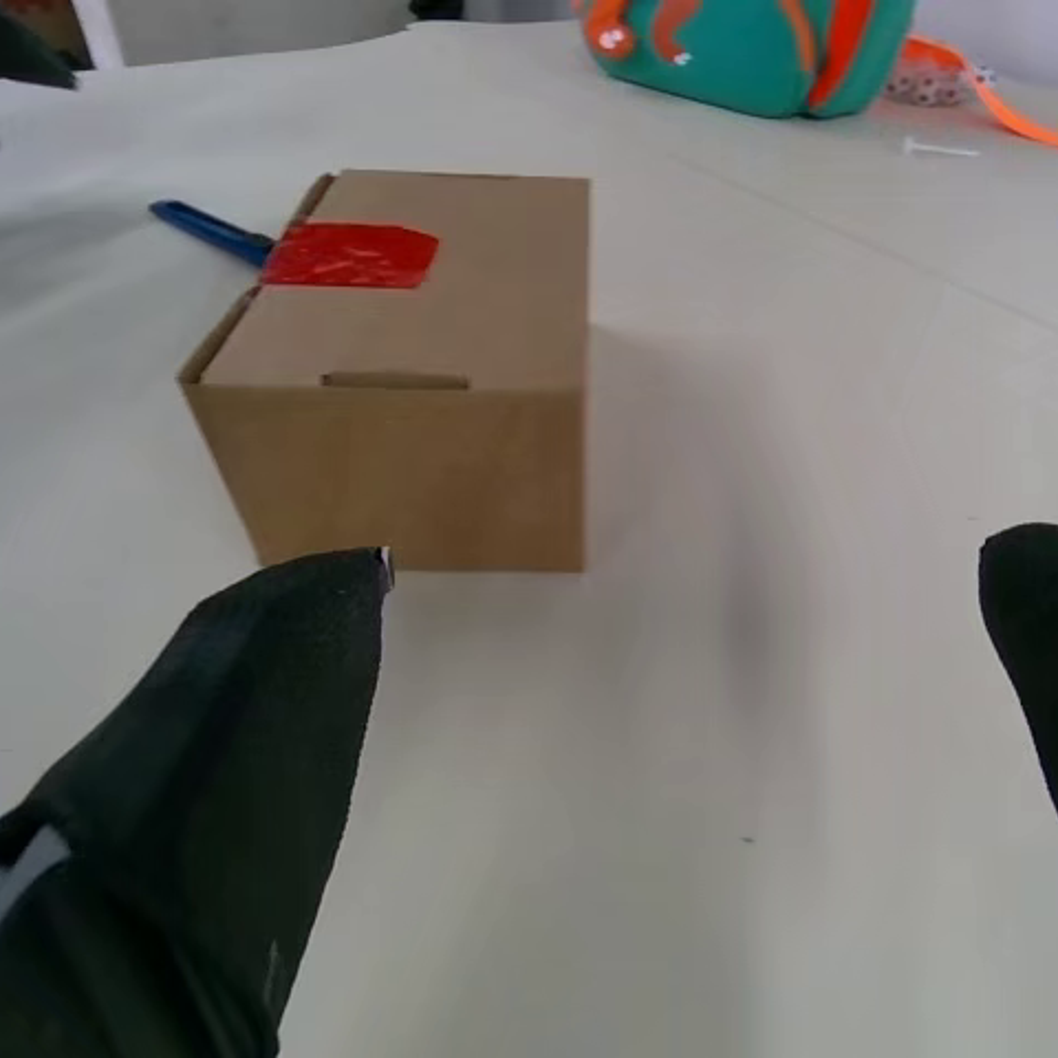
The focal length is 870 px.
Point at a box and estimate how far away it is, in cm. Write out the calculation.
Location: (406, 417)
Edge pixels: (184, 368), (585, 372)
Size in the image = sqrt((585 - 184)^2 + (372 - 368)^2) = 401 px
Real size ≈ 8.4 cm
Depth = focal length * real size / size in the image = 870 * 8.4 / 401 = 18.2 cm
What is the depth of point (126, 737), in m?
0.061
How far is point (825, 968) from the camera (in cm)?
15.8
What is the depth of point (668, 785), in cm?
18.5
